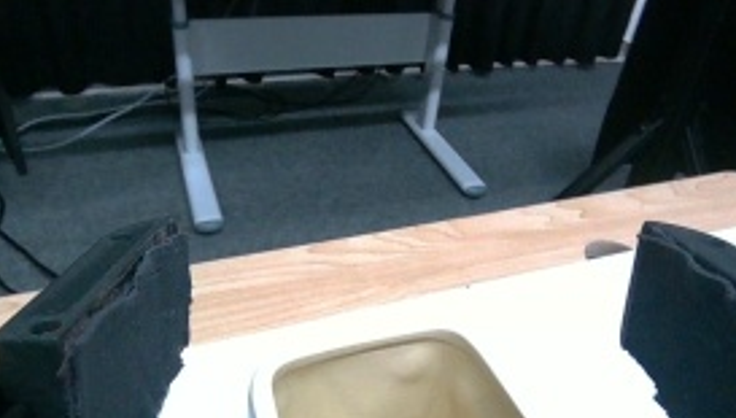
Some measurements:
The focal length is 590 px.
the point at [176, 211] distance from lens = 1.5m
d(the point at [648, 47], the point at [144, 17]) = 1.5m
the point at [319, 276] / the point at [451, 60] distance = 2.1m
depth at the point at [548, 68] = 2.5m
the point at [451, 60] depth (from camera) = 2.3m
